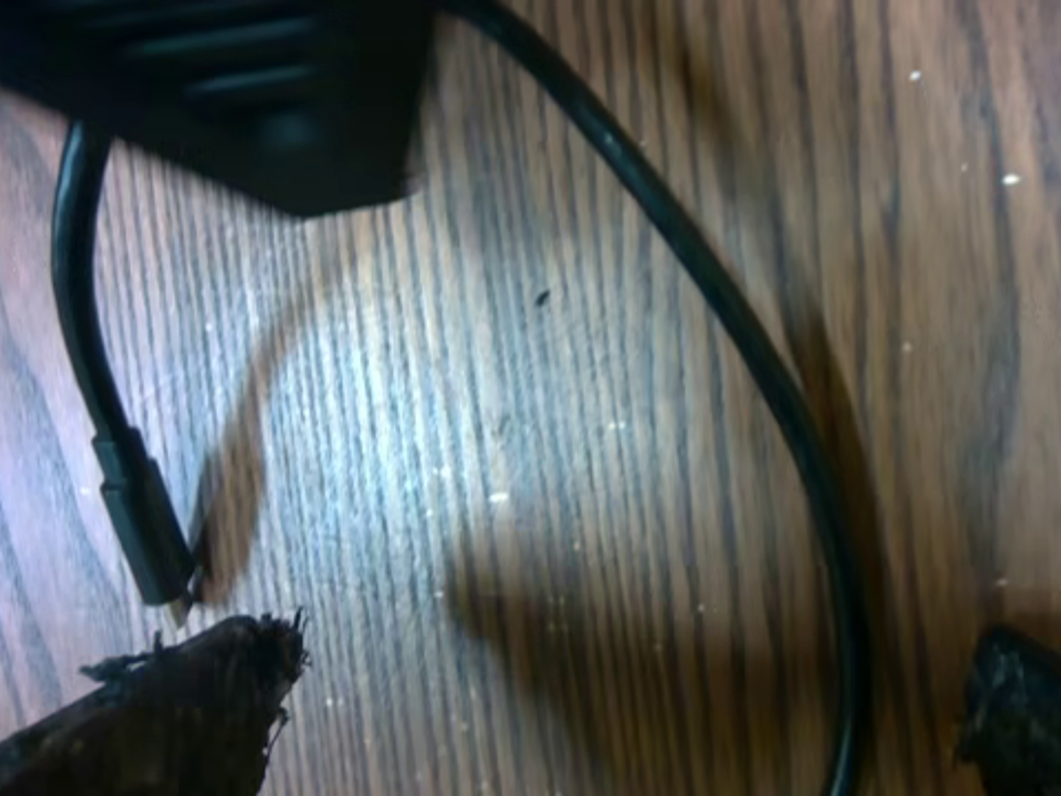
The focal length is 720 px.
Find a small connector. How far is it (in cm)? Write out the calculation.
Position in the image: (135, 489)
Edges: (113, 437), (175, 601)
Size in the image = sqrt((175 - 113)^2 + (601 - 437)^2) = 175 px
Real size ≈ 3.0 cm
Depth = focal length * real size / size in the image = 720 * 3.0 / 175 = 12.3 cm
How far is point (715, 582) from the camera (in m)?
0.109
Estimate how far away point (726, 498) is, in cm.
10.8
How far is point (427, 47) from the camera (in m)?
0.057
